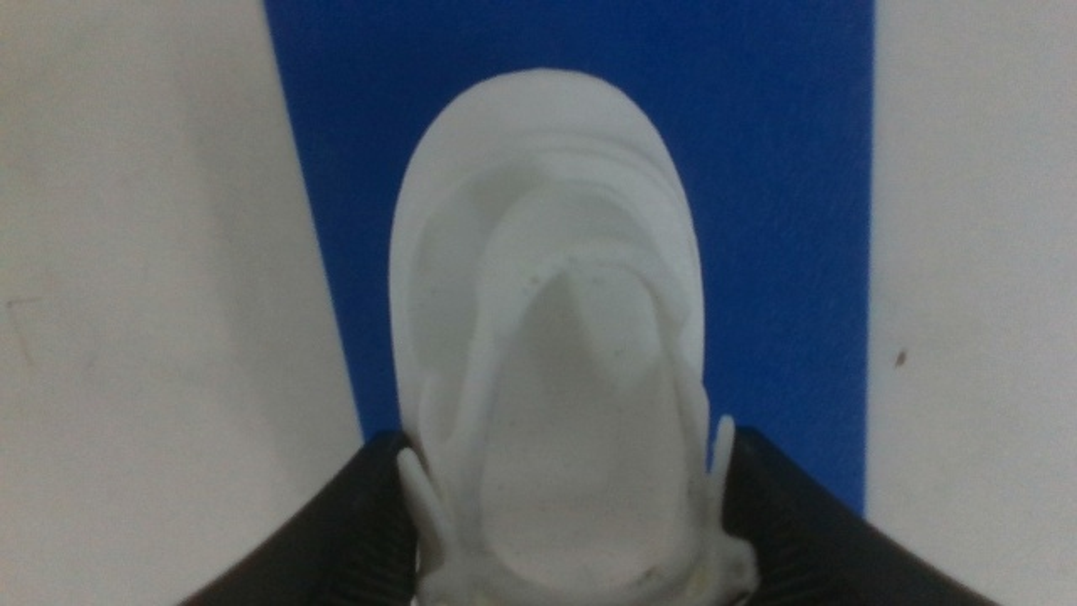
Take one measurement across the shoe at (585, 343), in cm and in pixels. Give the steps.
Physical size ≈ 5.7 cm
Opposite edges: (397, 374), (703, 325)
Size in the image = √((703 - 397)² + (374 - 325)²) = 310 px
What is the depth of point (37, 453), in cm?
17.1
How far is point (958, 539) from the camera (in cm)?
15.8
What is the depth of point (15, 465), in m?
0.172
